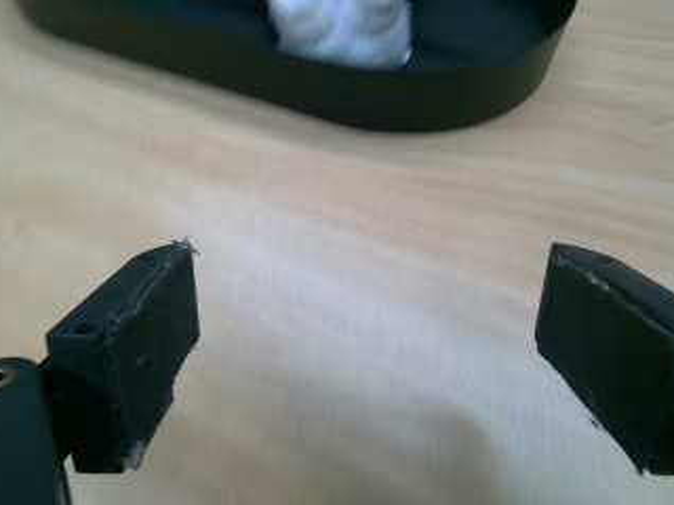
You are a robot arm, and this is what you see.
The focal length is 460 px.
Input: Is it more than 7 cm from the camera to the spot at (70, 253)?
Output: yes
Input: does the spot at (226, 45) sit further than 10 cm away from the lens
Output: yes
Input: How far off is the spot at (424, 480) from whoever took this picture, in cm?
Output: 11.2
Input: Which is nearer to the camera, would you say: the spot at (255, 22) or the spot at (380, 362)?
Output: spot at (380, 362)
